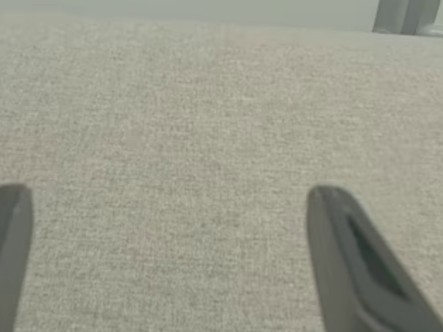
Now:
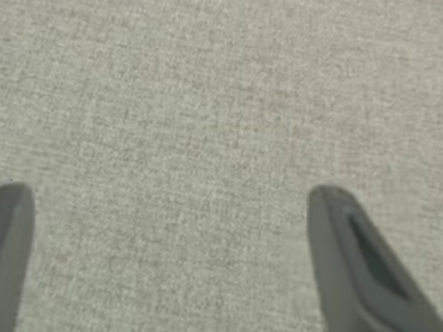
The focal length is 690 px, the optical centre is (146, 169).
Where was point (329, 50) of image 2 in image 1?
out of view
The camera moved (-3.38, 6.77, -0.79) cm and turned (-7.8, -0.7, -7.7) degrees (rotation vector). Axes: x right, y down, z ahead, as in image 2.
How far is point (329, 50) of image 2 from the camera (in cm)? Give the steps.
Same point in image 1: out of view, so can't triangulate
Estimated depth ≈ 22.4 cm
